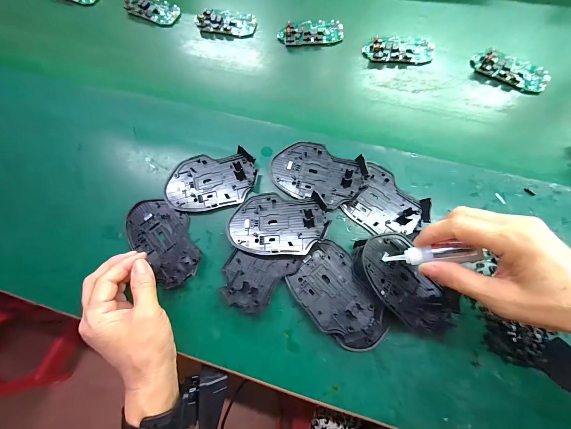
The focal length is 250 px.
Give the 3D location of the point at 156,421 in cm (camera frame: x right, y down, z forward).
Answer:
(-11.6, 18.5, 22.6)

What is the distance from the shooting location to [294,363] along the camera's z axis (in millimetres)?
262

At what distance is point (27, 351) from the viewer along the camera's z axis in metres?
0.83

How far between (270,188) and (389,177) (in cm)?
14.5

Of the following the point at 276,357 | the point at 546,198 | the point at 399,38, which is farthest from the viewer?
the point at 399,38

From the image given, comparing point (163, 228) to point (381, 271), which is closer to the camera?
point (381, 271)

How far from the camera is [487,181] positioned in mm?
301

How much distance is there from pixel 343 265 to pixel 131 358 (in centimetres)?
22.0

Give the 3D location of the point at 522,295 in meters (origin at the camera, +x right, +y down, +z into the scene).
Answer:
(0.168, 0.058, 0.179)

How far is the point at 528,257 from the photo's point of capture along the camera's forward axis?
17.3 cm

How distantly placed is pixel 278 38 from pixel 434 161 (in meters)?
0.29

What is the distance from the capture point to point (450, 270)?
211mm

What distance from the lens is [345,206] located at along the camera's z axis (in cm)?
29.9

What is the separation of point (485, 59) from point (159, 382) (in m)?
0.56

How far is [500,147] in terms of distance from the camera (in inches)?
12.56

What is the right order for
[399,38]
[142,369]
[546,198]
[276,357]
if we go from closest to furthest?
1. [142,369]
2. [276,357]
3. [546,198]
4. [399,38]

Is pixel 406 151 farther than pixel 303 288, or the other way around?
pixel 406 151

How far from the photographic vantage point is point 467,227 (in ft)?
0.64

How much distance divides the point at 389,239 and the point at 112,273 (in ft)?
0.92

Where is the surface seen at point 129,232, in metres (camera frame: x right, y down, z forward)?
(-0.187, 0.022, 0.301)

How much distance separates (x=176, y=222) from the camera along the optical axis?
11.87 inches

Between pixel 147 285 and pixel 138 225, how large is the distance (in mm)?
88

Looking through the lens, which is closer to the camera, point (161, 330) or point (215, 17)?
point (161, 330)
